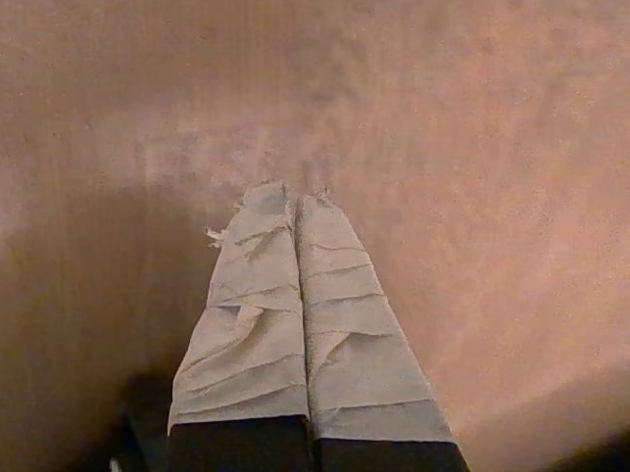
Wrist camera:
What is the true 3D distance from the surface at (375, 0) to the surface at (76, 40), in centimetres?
About 24 centimetres.

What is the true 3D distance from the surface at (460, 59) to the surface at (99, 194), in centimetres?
About 35 centimetres.

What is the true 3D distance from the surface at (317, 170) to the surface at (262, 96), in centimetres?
About 10 centimetres.

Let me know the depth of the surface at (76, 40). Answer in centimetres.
About 37 centimetres.

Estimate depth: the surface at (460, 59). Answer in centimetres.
About 59 centimetres.

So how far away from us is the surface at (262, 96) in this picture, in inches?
About 19 inches.

